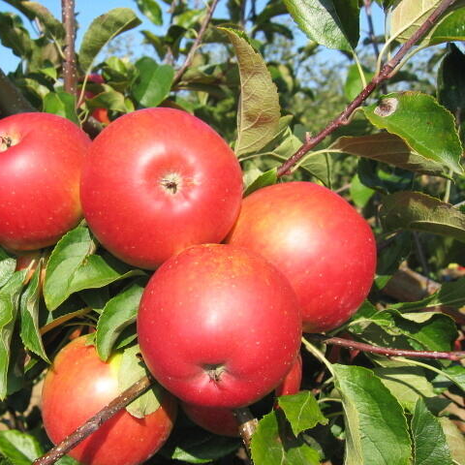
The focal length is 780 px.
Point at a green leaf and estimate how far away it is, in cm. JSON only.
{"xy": [254, 97], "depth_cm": 40.6}
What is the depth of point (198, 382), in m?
0.346
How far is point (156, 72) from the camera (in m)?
0.580
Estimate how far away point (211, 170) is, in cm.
36.7
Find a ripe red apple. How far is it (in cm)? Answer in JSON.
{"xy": [160, 186], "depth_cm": 36.5}
